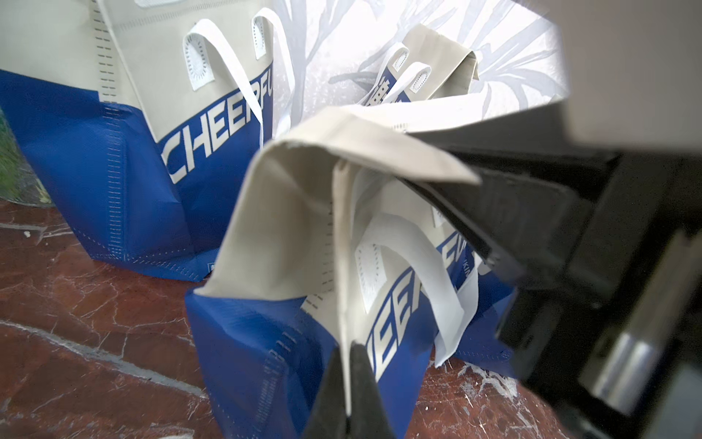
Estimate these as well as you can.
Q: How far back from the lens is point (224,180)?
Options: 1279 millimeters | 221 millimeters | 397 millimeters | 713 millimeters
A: 221 millimeters
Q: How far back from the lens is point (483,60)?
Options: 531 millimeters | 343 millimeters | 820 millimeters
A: 531 millimeters
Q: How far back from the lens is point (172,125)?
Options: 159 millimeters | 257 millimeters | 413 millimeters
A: 159 millimeters
